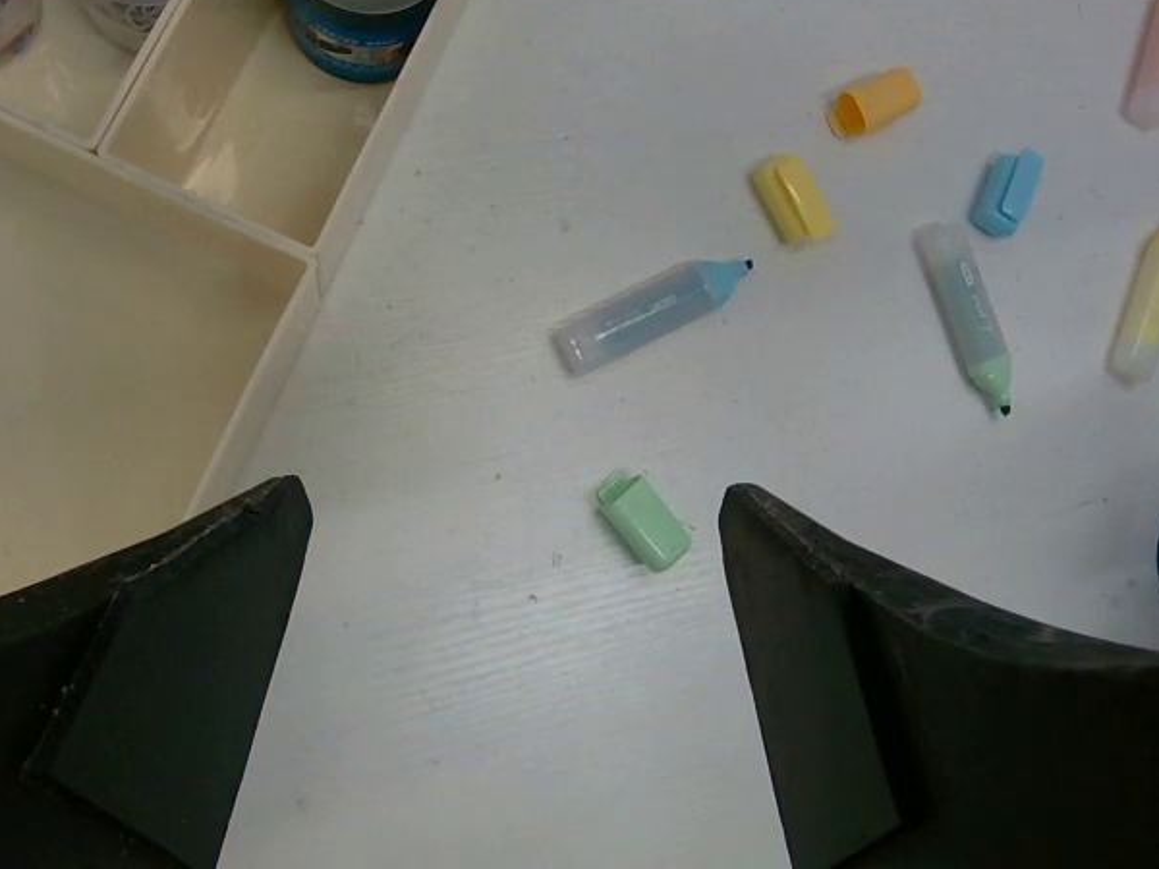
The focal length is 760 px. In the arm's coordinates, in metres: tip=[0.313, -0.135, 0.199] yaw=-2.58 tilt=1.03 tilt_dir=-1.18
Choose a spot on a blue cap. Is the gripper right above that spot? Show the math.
Blue cap: pixel (1005, 197)
Going straight down, the gripper lands at: (412, 502)
Error right in the image ~ 0.299 m
Error up in the image ~ 0.157 m
Image right, in the arm's axes = (cos(yaw), sin(yaw)) = (cos(-2.58), sin(-2.58)) = (-0.846, -0.533)
Image up, in the arm's axes = (-sin(yaw), cos(yaw)) = (0.533, -0.846)
Move = error right * image right + error up * image up = 0.299 * (-0.846, -0.533) + 0.157 * (0.533, -0.846) = (-0.169, -0.292) m
Goal = tip + move = (0.313, -0.135) + (-0.169, -0.292) = (0.144, -0.427) m
Length of the move = sqrt((-0.169)**2 + (-0.292)**2) = 0.337 m
Lined up (within 0.02 m)? 0.337 >= 0.02, so no
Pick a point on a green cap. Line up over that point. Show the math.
Green cap: pixel (632, 506)
Going straight down, the gripper lands at: (412, 502)
Error right in the image ~ 0.092 m
Error up in the image ~ -0.001 m
Image right, in the arm's axes = (cos(yaw), sin(yaw)) = (cos(-2.58), sin(-2.58)) = (-0.846, -0.533)
Image up, in the arm's axes = (-sin(yaw), cos(yaw)) = (0.533, -0.846)
Move = error right * image right + error up * image up = 0.092 * (-0.846, -0.533) + (-0.001) * (0.533, -0.846) = (-0.078, -0.048) m
Goal = tip + move = (0.313, -0.135) + (-0.078, -0.048) = (0.235, -0.183) m
Length of the move = sqrt((-0.078)**2 + (-0.048)**2) = 0.092 m
Lined up before the move (within 0.02 m)? 0.092 >= 0.02, so no
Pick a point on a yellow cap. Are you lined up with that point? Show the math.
Yellow cap: pixel (787, 188)
Going straight down, the gripper lands at: (412, 502)
Error right in the image ~ 0.170 m
Error up in the image ~ 0.148 m
Image right, in the arm's axes = (cos(yaw), sin(yaw)) = (cos(-2.58), sin(-2.58)) = (-0.846, -0.533)
Image up, in the arm's axes = (-sin(yaw), cos(yaw)) = (0.533, -0.846)
Move = error right * image right + error up * image up = 0.170 * (-0.846, -0.533) + 0.148 * (0.533, -0.846) = (-0.065, -0.216) m
Goal = tip + move = (0.313, -0.135) + (-0.065, -0.216) = (0.248, -0.351) m
Length of the move = sqrt((-0.065)**2 + (-0.216)**2) = 0.226 m
Lined up (within 0.02 m)? 0.226 >= 0.02, so no
